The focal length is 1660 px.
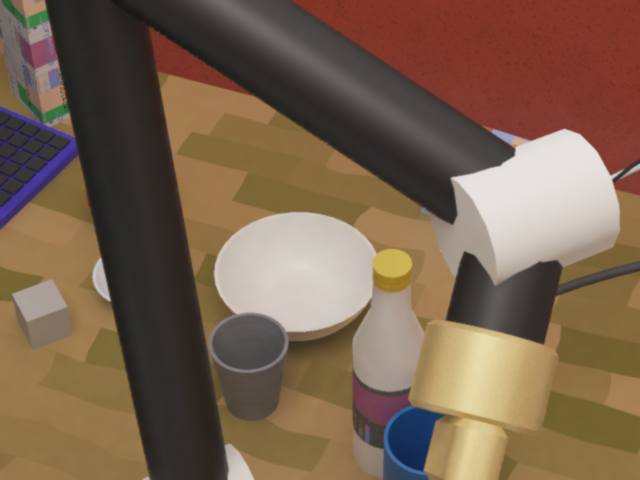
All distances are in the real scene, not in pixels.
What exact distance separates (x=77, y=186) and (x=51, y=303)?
0.199 meters

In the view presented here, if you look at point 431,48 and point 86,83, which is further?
point 431,48

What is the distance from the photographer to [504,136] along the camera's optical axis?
62.74 inches

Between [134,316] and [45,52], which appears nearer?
[134,316]

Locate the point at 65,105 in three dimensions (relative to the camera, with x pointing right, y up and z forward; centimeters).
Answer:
(-26.4, 13.9, 172.4)

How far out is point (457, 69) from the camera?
174.3 cm

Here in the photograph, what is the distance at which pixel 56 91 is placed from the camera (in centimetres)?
170.5

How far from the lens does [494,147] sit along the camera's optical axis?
0.912 meters

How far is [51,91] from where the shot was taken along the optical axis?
5.581ft

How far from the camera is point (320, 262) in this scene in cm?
156.9

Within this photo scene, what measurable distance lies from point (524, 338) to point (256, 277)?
680mm

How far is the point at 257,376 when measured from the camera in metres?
1.397

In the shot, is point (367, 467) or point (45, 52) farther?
point (45, 52)

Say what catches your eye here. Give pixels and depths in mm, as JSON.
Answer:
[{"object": "bowl", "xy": [297, 272], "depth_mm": 1570}, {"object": "block", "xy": [42, 314], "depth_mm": 1492}]

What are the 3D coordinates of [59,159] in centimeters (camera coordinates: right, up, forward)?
(-26.2, 8.1, 167.4)

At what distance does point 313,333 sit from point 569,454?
24.5cm

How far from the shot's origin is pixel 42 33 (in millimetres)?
1649

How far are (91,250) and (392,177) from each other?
28.89 inches
